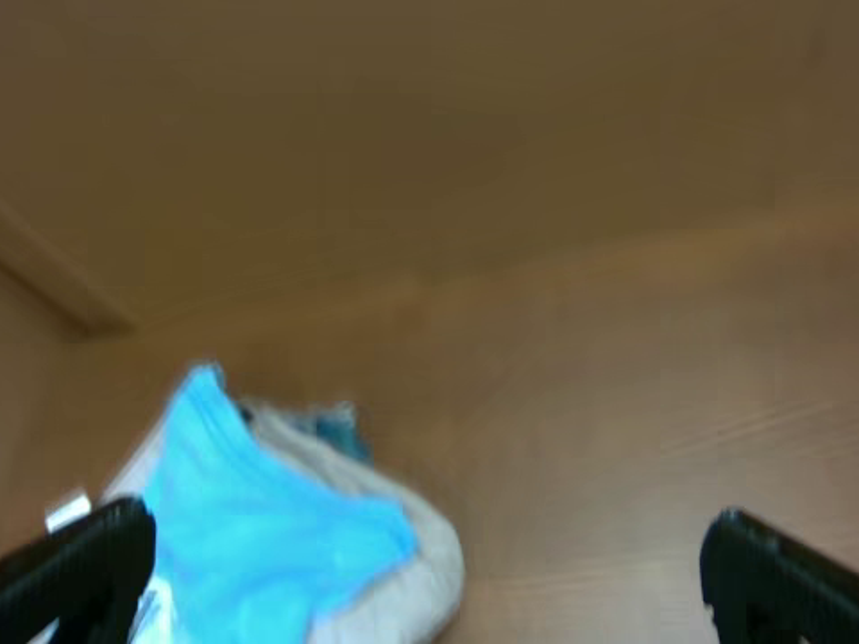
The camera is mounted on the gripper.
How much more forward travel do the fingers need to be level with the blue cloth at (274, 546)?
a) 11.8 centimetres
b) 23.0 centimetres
b
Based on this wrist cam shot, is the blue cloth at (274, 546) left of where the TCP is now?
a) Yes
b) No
a
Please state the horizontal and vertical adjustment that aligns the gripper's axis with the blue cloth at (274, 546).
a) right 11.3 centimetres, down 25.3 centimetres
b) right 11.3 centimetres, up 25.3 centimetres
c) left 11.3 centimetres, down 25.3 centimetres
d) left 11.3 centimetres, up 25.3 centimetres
c
